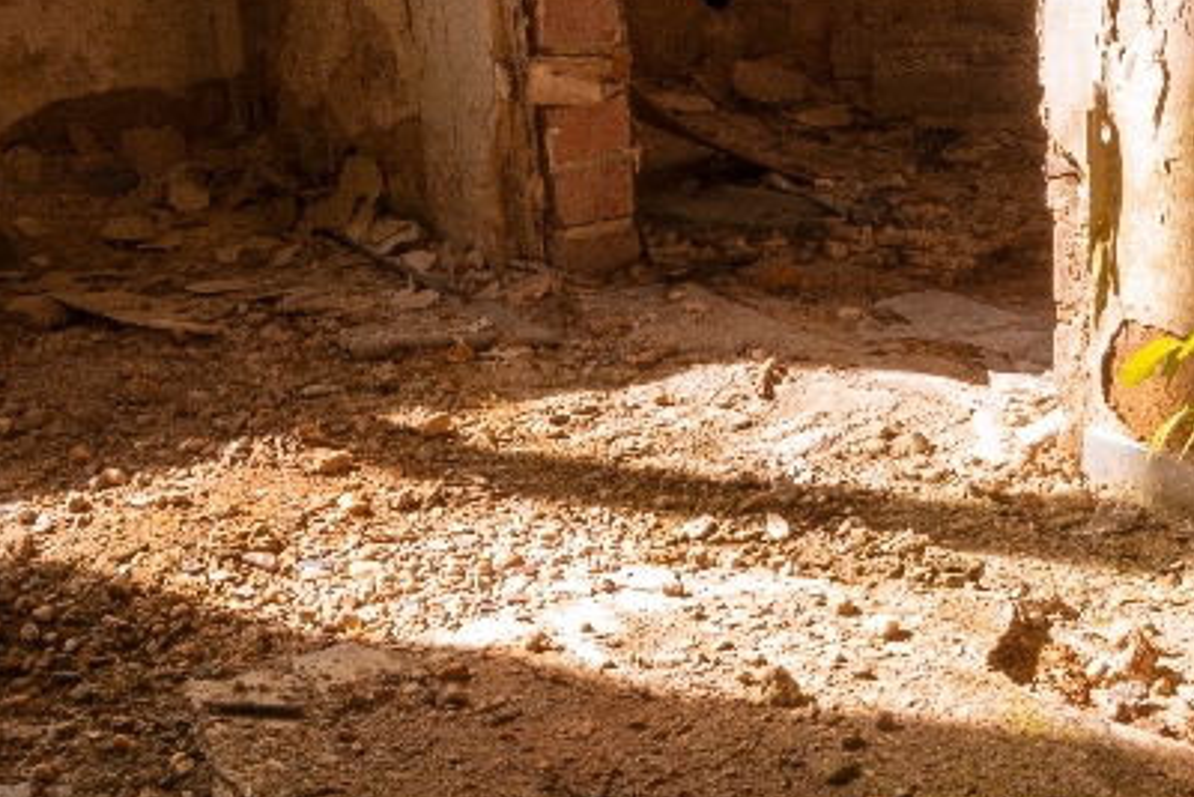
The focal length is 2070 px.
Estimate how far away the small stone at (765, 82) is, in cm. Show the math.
Edges: (731, 83), (810, 83)
Actual size ≈ 21.2 cm
Size in pixels = 810 - 731 = 79 px
Depth = focal length * actual size / size in pixels = 2070 * 21.2 / 79 = 555.5 cm
